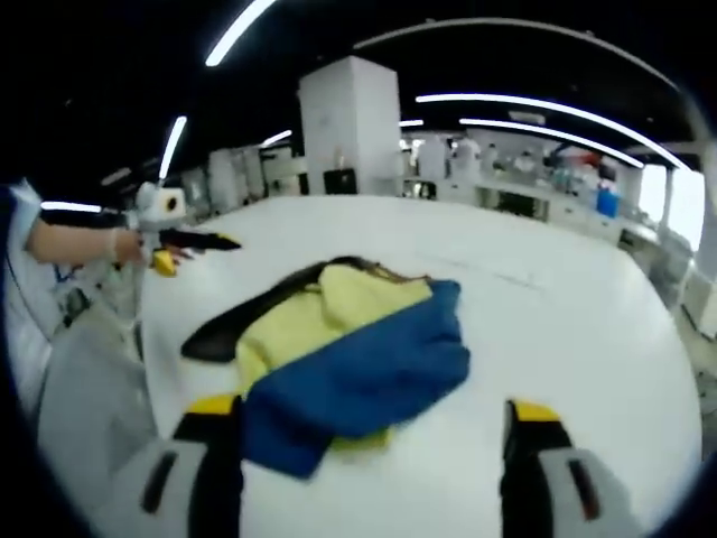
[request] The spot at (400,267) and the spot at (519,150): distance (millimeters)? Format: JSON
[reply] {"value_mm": 5775}
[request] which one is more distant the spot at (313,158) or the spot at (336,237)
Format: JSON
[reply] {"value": "spot at (313,158)"}
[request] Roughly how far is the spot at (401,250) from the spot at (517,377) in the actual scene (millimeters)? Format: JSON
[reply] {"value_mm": 381}
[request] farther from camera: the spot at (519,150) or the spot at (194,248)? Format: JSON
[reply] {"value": "spot at (519,150)"}
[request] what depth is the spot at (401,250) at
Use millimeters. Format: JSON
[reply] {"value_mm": 533}
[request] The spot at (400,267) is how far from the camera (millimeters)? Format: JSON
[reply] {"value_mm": 460}
